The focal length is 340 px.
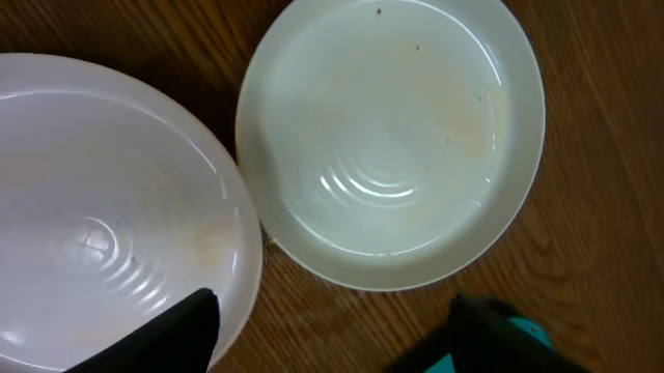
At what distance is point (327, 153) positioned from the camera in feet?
0.671

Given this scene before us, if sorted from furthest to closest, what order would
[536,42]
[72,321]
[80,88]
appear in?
[536,42] > [72,321] > [80,88]

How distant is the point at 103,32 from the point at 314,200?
14.1 centimetres

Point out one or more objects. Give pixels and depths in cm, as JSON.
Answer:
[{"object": "white plate", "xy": [104, 228], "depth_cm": 18.1}]

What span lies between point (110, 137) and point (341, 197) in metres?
0.129

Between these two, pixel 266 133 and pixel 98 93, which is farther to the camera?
pixel 266 133

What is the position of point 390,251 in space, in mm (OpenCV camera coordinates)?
(38, 43, 226)

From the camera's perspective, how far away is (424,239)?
0.751 ft

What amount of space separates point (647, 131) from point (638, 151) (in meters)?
0.018

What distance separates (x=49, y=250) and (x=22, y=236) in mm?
14

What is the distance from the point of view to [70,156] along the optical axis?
0.168 metres

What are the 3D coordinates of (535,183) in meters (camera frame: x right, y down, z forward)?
(0.155, -0.003, 0.256)

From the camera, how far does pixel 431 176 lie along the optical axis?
22.4cm

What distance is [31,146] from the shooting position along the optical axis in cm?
16.3

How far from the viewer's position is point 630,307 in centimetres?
31.0

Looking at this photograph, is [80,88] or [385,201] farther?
[385,201]

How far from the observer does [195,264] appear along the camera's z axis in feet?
0.635

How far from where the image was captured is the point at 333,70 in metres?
0.195
